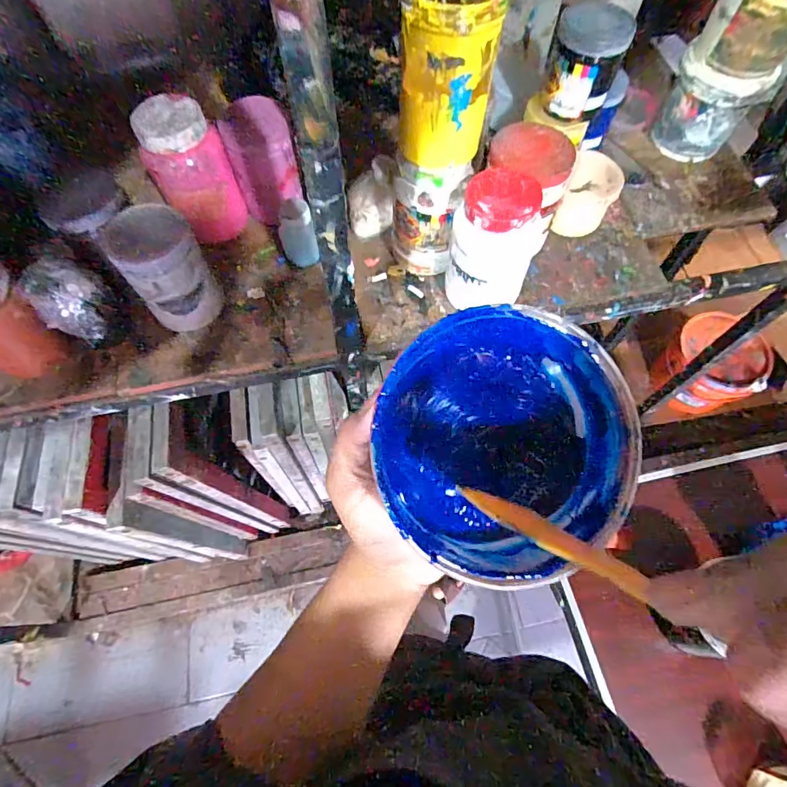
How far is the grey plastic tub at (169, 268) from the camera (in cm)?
56.4
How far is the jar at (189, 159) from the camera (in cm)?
61.5
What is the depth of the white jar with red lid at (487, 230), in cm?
56.8
